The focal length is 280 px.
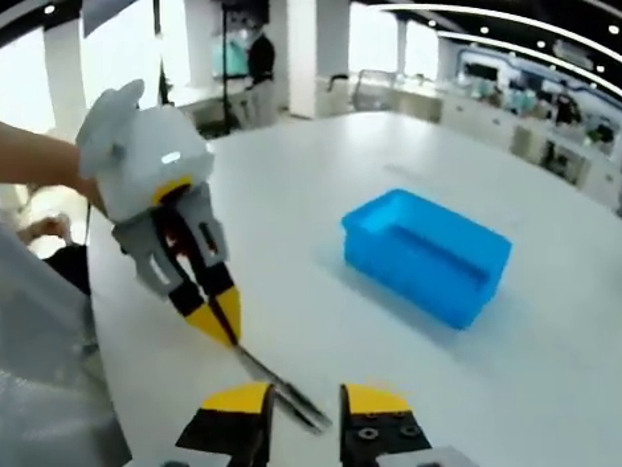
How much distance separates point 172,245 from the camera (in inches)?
8.35

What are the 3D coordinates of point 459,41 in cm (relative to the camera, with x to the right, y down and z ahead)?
(263.0, -340.8, 350.9)

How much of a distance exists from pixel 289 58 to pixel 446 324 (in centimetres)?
398.4

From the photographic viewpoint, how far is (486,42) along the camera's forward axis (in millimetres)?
3151

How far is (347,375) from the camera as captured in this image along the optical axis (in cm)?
21.5

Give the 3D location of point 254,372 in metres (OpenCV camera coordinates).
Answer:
(-0.048, 0.119, 0.214)

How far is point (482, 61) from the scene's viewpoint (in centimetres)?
337.2

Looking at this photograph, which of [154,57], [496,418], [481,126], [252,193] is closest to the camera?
[496,418]

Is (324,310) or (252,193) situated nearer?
(324,310)

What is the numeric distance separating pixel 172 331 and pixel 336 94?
10.206 ft

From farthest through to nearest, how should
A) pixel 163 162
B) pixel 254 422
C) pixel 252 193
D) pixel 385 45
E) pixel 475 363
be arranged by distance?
pixel 385 45
pixel 252 193
pixel 475 363
pixel 163 162
pixel 254 422

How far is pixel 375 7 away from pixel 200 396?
16.300ft

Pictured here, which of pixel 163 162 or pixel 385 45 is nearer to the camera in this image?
pixel 163 162

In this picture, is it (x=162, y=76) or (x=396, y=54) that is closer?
(x=162, y=76)

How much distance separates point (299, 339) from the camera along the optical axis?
0.802 ft

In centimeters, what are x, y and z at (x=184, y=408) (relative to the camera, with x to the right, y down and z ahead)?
(-10.4, 14.4, 17.9)

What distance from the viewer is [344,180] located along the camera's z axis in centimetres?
51.9

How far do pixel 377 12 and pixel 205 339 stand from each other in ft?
16.17

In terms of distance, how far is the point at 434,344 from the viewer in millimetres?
235

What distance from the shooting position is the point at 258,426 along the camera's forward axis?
6.9 cm

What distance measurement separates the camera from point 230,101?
77.40 inches

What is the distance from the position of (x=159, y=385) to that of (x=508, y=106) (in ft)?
13.10

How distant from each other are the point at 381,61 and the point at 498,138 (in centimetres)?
282.9
